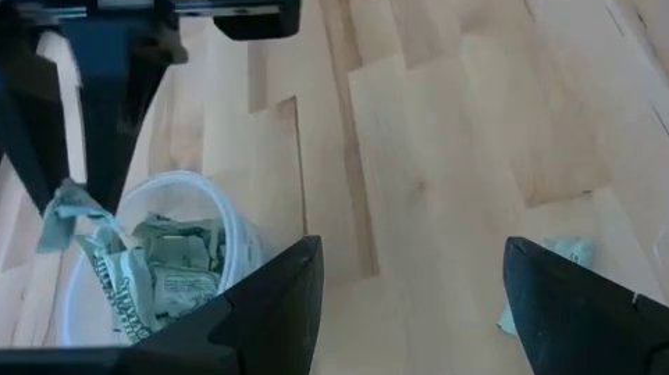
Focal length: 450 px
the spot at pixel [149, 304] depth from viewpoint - 21.9cm.
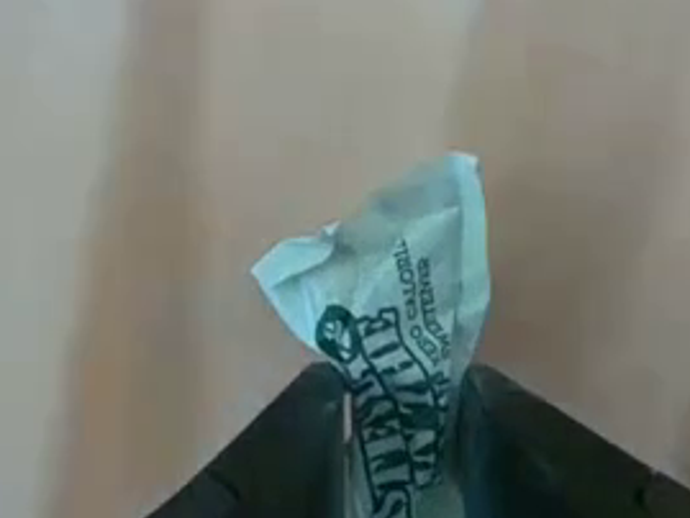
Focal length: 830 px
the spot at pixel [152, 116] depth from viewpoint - 11.5cm.
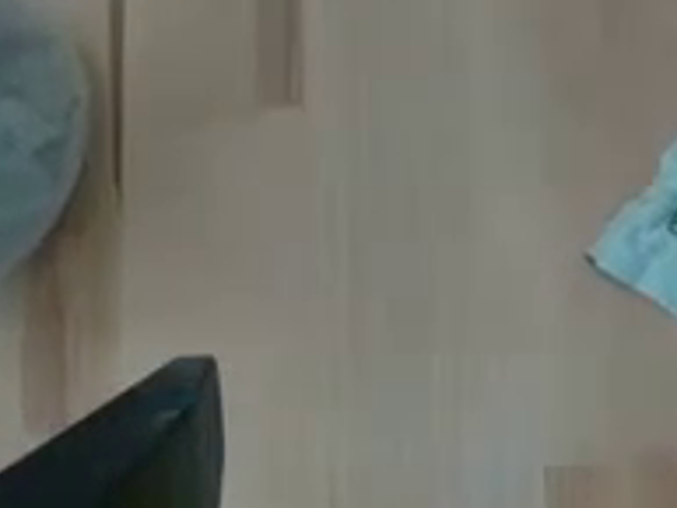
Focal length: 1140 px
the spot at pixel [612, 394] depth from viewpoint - 20.7cm.
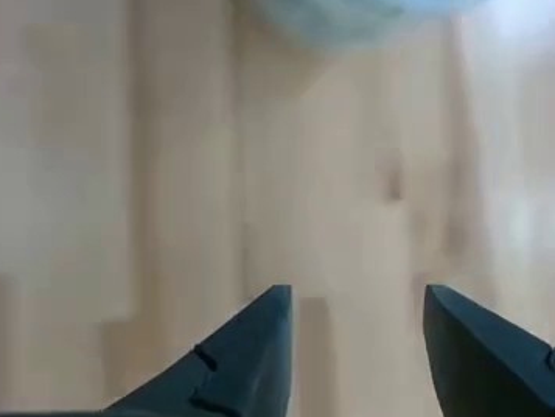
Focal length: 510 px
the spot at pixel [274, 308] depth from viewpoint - 9.2cm.
